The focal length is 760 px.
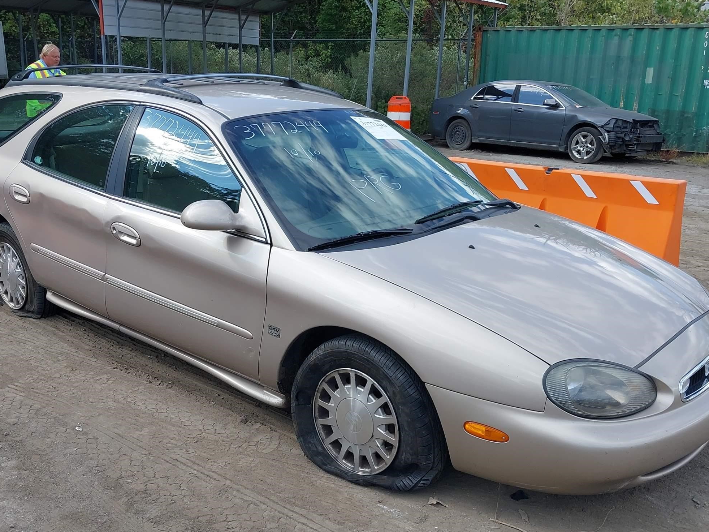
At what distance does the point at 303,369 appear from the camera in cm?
339

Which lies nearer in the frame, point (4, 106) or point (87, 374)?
point (87, 374)

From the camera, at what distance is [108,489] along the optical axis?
328 centimetres

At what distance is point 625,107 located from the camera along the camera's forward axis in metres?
17.5

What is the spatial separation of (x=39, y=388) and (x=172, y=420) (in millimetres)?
883

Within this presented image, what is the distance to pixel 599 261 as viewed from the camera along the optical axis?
370 cm

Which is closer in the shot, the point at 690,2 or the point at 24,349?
the point at 24,349

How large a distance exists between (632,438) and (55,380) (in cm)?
315

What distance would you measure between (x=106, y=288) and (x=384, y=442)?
1.94 m

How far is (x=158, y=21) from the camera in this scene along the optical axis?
20.4 m

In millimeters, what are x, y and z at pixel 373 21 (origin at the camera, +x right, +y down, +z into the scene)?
(362, -4663, 14756)

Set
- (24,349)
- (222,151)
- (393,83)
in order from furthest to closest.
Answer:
(393,83) > (24,349) > (222,151)

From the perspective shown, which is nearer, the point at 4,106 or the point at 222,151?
the point at 222,151

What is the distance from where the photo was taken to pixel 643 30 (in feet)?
55.7

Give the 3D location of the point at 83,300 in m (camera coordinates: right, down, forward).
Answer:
(-1.61, 0.20, 4.51)

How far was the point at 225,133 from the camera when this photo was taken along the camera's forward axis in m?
3.82

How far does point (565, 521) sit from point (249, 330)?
1.63 meters

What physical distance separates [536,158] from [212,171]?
1310cm

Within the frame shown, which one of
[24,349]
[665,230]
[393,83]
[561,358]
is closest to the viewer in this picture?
[561,358]

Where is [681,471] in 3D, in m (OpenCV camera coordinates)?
(1.54, 0.97, 3.59)

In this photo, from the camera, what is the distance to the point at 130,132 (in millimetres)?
4230

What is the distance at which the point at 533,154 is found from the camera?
1671 centimetres

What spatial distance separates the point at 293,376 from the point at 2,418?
1585 mm
